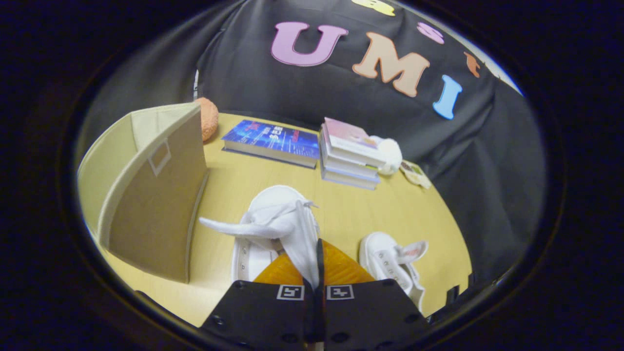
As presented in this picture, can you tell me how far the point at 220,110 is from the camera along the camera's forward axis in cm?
61.7

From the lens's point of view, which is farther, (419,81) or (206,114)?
(419,81)

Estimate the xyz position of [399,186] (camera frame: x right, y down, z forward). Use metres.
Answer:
(0.278, 0.020, 0.477)

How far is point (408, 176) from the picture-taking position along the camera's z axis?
1.766 feet

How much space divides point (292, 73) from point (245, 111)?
0.301 metres

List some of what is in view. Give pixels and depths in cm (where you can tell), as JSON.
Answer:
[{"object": "box", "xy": [146, 194]}, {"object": "bench", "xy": [341, 209], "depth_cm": 33.5}, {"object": "shoe", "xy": [280, 222]}]

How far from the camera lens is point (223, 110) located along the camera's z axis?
2.042 feet

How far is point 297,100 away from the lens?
62.1 cm

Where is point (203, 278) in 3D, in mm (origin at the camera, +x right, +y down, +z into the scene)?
(-163, 162, 144)

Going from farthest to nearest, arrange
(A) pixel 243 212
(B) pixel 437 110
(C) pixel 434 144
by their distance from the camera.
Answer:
(C) pixel 434 144
(B) pixel 437 110
(A) pixel 243 212

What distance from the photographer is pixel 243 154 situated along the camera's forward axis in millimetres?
383

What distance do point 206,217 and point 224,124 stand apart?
44.0cm

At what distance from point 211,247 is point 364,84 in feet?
2.616

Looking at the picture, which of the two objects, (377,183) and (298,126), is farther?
(298,126)

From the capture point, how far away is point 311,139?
0.470 meters

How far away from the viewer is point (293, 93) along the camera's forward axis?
1.958 feet

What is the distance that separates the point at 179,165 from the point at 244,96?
0.621 meters

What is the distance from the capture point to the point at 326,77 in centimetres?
54.0
